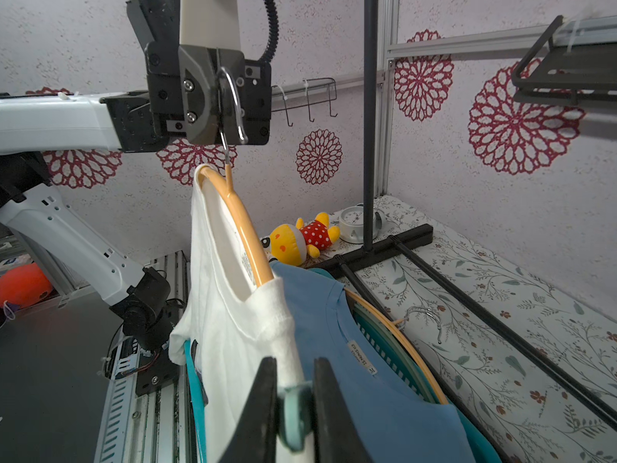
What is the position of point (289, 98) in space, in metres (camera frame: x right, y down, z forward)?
(-0.055, -0.342, 0.707)

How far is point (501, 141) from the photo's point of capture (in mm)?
593

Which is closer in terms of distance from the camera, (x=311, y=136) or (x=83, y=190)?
(x=83, y=190)

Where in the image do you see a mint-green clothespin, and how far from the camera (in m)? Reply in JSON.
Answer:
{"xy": [295, 417], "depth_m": 0.075}

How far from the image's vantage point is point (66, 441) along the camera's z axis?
1.288 ft

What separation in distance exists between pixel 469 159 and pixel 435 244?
21.5 centimetres

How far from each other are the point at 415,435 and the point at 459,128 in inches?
25.84

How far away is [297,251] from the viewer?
0.64 m

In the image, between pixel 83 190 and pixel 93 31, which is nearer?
pixel 93 31

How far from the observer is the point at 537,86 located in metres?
0.41

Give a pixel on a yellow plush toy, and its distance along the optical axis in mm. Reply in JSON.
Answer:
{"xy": [301, 236], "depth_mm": 662}

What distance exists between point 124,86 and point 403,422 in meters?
0.76

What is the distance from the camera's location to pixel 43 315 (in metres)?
0.62

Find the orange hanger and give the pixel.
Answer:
(245, 228)

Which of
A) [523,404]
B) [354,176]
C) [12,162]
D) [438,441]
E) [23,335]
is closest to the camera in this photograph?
[438,441]

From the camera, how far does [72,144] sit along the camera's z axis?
0.29 meters

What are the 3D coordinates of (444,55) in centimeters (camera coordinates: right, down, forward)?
(33.5, -40.6, 64.8)

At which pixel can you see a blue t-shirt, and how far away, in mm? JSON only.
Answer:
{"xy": [369, 361], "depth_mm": 331}

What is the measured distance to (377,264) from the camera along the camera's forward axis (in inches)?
25.81

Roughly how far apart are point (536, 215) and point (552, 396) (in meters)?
0.34

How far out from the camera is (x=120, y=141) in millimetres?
280
